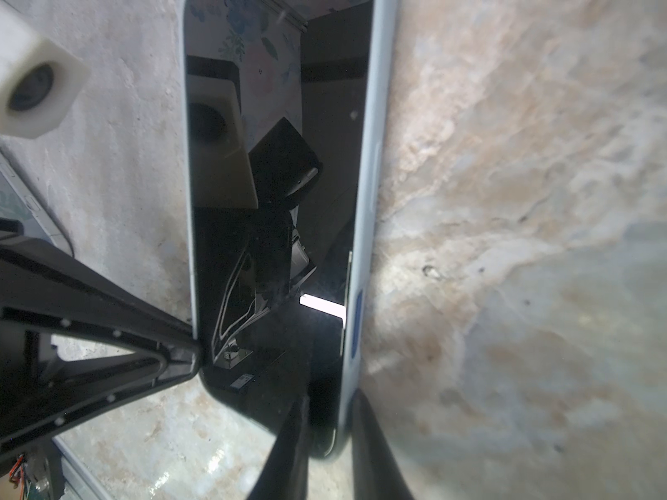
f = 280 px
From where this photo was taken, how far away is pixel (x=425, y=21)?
about 7 centimeters
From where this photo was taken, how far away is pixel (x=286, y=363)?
about 10 centimeters
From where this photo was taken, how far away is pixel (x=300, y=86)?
about 9 centimeters
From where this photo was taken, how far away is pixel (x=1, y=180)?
about 24 centimeters
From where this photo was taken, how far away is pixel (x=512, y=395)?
about 7 centimeters
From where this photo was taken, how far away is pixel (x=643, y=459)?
about 6 centimeters
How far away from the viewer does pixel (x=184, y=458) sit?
about 16 centimeters
